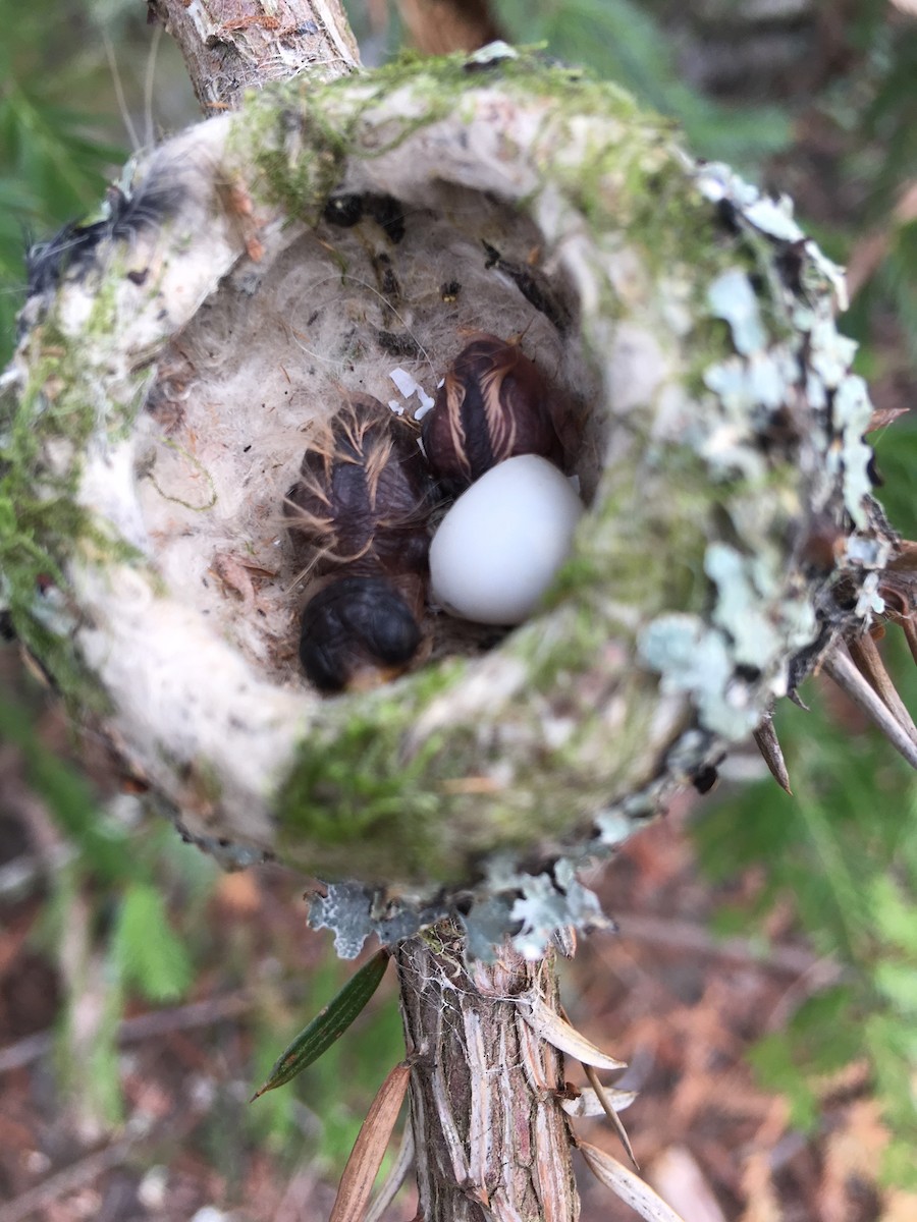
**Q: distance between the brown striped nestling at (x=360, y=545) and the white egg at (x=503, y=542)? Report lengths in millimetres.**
16 millimeters

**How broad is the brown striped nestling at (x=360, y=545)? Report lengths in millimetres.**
10 millimeters

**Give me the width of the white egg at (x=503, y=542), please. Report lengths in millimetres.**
8 millimeters

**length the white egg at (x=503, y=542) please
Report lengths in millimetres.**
12 millimeters

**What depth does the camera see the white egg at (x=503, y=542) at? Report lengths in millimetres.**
78 millimeters

